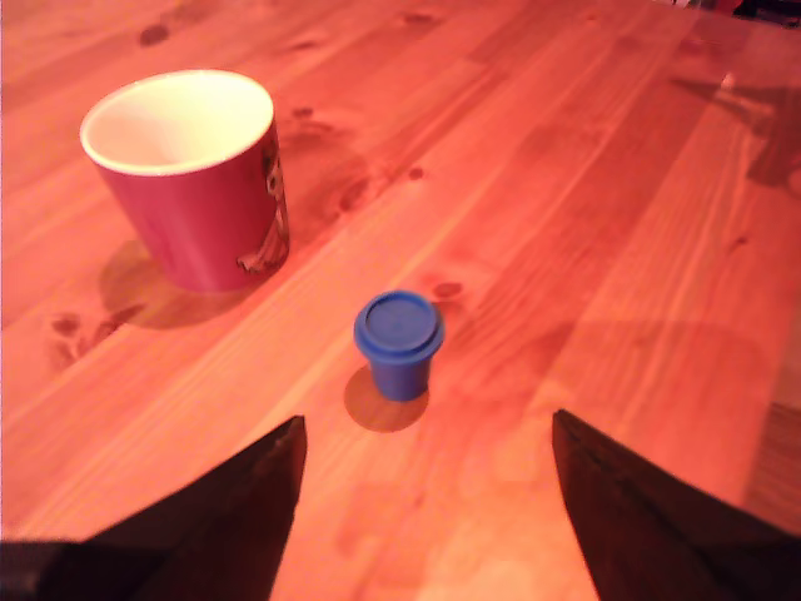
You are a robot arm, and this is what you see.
> Could you tell me the width of the cup seen at column 182, row 143? Answer in cm. Tell me briefly.
The cup seen at column 182, row 143: about 7 centimeters.
> Give me the depth of the cup seen at column 182, row 143. Answer in cm. Tell me briefly.
About 29 centimeters.
> How long is the cup seen at column 182, row 143 at its longest point? Answer in cm. Tell me briefly.
About 11 centimeters, I think.
